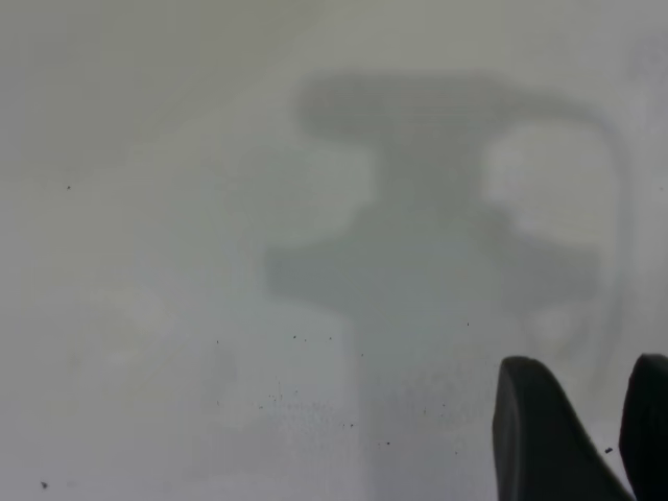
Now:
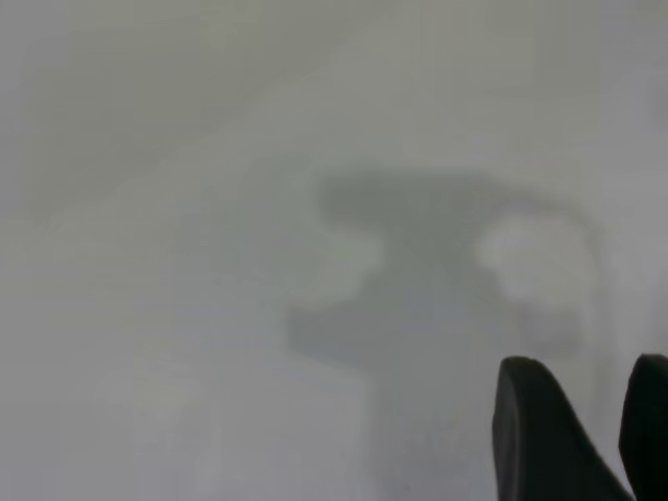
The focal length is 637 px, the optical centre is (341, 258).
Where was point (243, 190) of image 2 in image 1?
[196, 120]
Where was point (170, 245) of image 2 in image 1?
[113, 186]
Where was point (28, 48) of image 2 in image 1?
out of view
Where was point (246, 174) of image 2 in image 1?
[199, 101]
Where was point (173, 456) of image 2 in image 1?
[130, 421]
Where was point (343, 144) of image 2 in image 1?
[314, 63]
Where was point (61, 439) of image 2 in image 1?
[4, 403]
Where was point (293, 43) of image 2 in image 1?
out of view
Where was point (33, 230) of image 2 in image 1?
out of view
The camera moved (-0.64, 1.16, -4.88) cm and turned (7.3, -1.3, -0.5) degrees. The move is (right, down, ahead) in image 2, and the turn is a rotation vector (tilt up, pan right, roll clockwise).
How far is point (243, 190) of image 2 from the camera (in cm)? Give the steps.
In image 1: (196, 120)
Lens distortion: small
Corrected for the turn = (196, 120) rotated by (-7.3, 1.3, 0.5) degrees = (215, 202)
Shift in x = 215 - 243 = -28 px
Pixels from centre = 215 - 341 = -126 px
Depth = (focal length * move right - pixels from centre * move ahead) / shift = (637 * (-0.64) - (-126) * (-4.88)) / (-28) = (-407.68 - 614.88) / (-28) = -1022.56 / (-28) = 36.5 cm
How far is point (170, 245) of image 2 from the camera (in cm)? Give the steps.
In image 1: (113, 186)
Lens distortion: small
Corrected for the turn = (113, 186) rotated by (-7.3, 1.3, 0.5) degrees = (131, 266)
Shift in x = 131 - 170 = -39 px
Pixels from centre = 131 - 341 = -210 px
Depth = (focal length * move right - pixels from centre * move ahead) / shift = (637 * (-0.64) - (-210) * (-4.88)) / (-39) = (-407.68 - 1024.8) / (-39) = -1432.48 / (-39) = 36.7 cm
